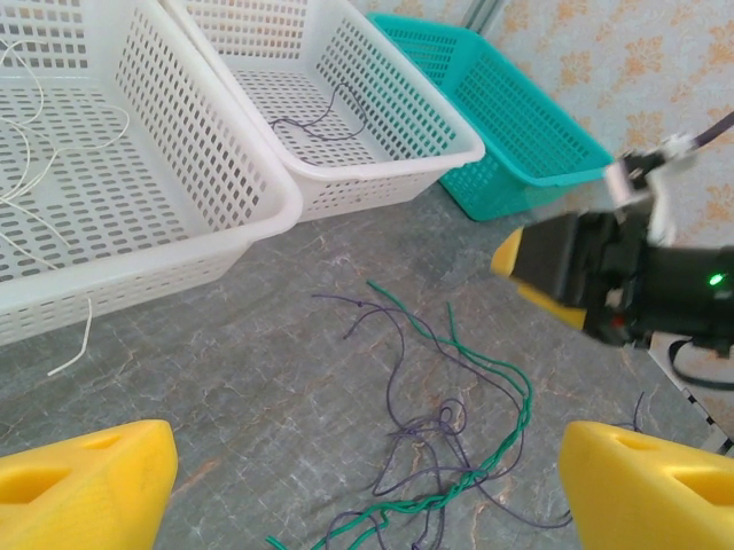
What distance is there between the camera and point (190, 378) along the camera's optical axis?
1.058 ft

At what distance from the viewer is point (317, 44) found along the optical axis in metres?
0.63

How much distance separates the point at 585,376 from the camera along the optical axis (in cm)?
49.2

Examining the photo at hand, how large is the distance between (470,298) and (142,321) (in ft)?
1.07

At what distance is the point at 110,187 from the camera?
0.39m

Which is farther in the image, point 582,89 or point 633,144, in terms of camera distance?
point 582,89

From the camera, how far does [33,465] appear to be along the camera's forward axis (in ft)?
0.24

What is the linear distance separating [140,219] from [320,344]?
186 millimetres

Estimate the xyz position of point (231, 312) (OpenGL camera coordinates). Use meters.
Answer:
(-0.106, -0.030, -0.368)

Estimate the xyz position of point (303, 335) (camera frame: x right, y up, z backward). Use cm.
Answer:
(-4.9, -5.0, -38.2)

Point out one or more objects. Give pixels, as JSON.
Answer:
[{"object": "white cable", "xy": [41, 175]}, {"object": "green cable", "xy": [517, 384]}, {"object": "dark cable", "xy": [328, 122]}]

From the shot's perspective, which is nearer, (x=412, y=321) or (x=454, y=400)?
(x=454, y=400)

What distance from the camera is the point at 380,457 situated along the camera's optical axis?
34.3 centimetres

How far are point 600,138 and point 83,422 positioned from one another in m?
0.71

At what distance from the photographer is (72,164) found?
0.39 metres

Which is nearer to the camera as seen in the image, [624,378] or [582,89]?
[624,378]

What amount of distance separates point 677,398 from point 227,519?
1.730 ft

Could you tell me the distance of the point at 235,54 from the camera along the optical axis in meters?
0.58
